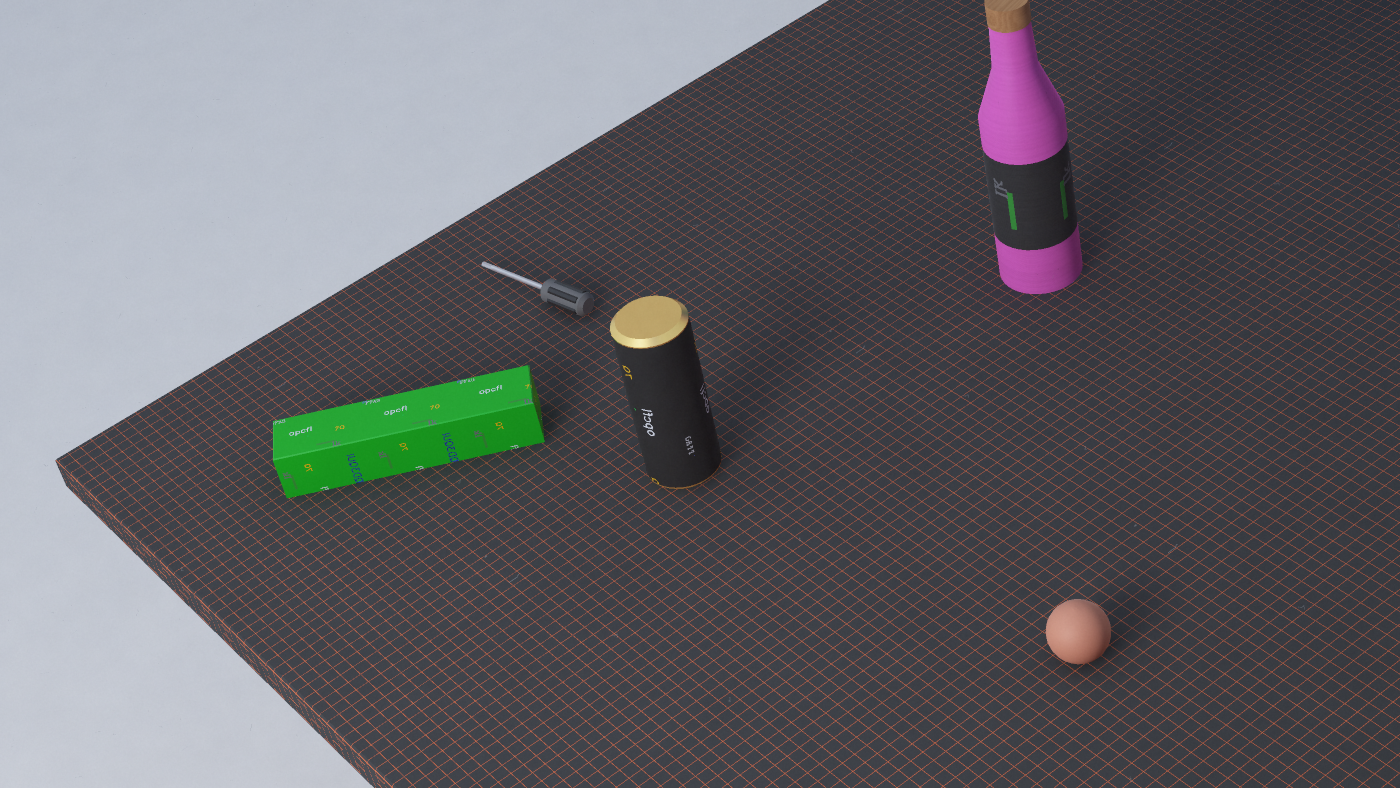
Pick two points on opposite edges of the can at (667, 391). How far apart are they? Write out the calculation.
Actual size ≈ 5.2 cm
Edge pixels: (628, 401), (704, 382)
Size in pixels = √((704 − 628)² + (401 − 382)²) = 78 px
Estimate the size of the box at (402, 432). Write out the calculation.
Actual size ≈ 19.1 cm
Edge pixels: (273, 461), (539, 402)
Size in pixels = √((539 − 273)² + (461 − 402)²) = 272 px
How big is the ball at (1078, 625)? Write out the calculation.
Actual size ≈ 3.9 cm
Edge pixels: (1078, 599), (1078, 663)
Size in pixels = 663 − 599 = 64 px
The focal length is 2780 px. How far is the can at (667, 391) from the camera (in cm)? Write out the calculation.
Distance from the camera = focal length × actual size / size in pixels = 2780 × 5.2 / 78 = 185.3 cm
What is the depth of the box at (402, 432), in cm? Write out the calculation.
Distance from the camera = focal length × actual size / size in pixels = 2780 × 19.1 / 272 = 195.2 cm
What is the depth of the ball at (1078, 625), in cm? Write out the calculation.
Distance from the camera = focal length × actual size / size in pixels = 2780 × 3.9 / 64 = 169.4 cm
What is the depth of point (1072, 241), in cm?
198.1
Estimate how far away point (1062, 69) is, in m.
2.204
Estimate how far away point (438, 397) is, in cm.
196.9
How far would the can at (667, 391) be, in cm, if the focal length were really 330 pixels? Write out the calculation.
Distance from the camera = focal length × actual size / size in pixels = 330 × 5.2 / 78 = 22.0 cm
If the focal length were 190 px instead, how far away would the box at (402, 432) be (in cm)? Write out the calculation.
Distance from the camera = focal length × actual size / size in pixels = 190 × 19.1 / 272 = 13.3 cm
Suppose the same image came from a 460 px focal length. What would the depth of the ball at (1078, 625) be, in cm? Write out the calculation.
Distance from the camera = focal length × actual size / size in pixels = 460 × 3.9 / 64 = 28.0 cm
